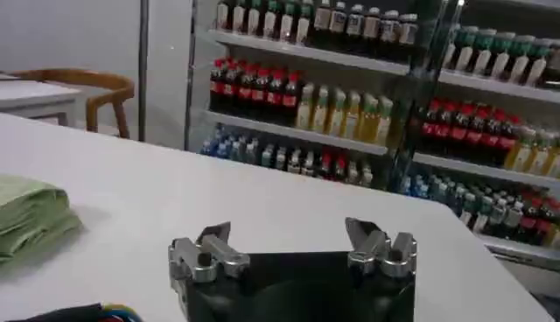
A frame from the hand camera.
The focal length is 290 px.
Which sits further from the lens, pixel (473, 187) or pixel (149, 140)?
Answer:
pixel (149, 140)
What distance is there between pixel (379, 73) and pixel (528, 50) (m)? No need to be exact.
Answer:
0.6 meters
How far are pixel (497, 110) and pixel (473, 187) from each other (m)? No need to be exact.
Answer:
0.4 meters
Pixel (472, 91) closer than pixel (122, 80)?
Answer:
yes
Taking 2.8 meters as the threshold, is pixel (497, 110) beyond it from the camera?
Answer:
no
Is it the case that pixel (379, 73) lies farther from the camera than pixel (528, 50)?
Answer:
yes
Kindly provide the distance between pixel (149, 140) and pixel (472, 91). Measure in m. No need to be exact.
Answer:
2.1 meters
